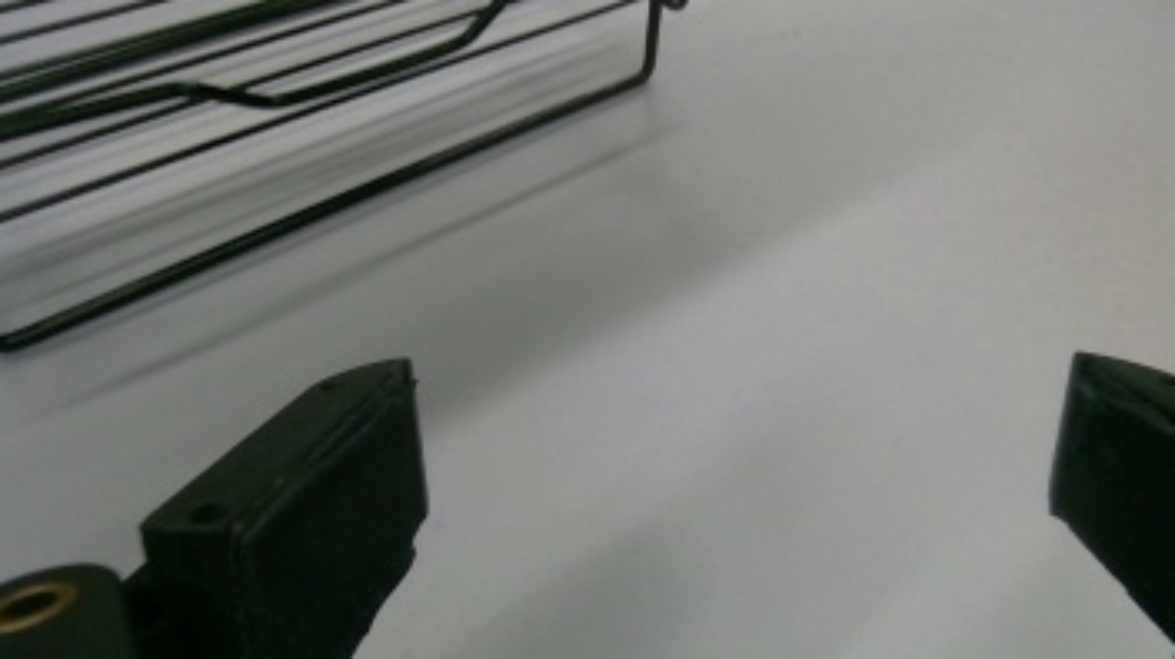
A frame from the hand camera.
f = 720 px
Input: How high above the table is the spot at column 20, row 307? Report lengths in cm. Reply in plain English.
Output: It's 0.0 centimetres up.
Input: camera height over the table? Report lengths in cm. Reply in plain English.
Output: The camera is at 14.1 centimetres.
